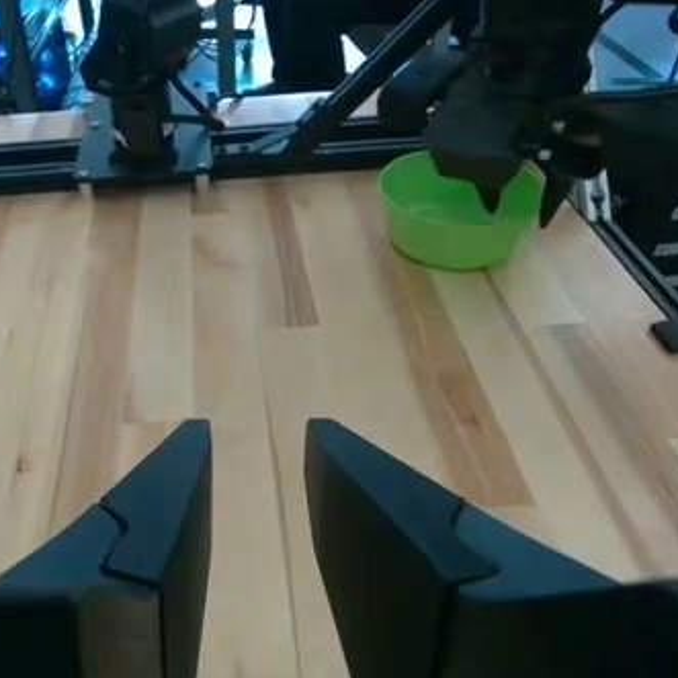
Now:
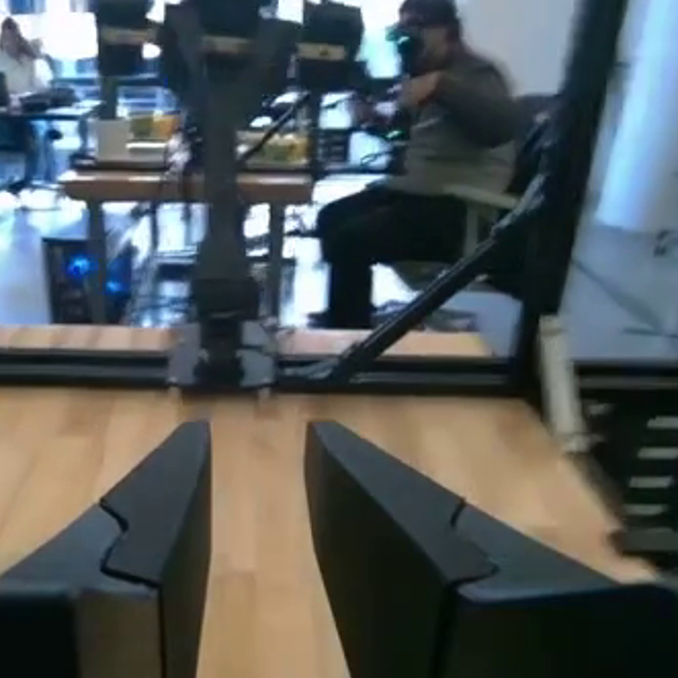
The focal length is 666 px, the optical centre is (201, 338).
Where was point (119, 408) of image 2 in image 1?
[16, 219]
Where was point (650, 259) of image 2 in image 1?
out of view
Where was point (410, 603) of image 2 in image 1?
on the gripper
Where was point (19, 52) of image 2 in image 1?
out of view
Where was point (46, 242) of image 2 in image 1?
out of view
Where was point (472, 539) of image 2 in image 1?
on the gripper
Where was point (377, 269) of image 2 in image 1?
[344, 29]
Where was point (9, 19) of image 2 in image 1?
out of view
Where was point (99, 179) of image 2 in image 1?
out of view
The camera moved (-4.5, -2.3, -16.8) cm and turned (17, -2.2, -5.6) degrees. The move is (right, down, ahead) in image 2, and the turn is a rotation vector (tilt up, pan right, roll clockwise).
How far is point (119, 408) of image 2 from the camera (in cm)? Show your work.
Same point in image 1: (16, 219)
Lens distortion: small
Without the rotation = (16, 219) rotated by (-17, 2.2, 5.6) degrees = (48, 402)
Disparity in x = 48 − 119 = -71 px
Pixels from centre = 48 − 201 = -153 px
Depth = (focal length × move right − pixels from centre × move ahead) / disparity = (666 × (-4.5) − (-153) × (-16.8)) / (-71) = (-2997 − 2570.4) / (-71) = -5567.4 / (-71) = 78.4 cm
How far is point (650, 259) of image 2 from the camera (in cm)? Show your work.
Same point in image 1: out of view, so can't triangulate
Depth ≈ 389.7 cm
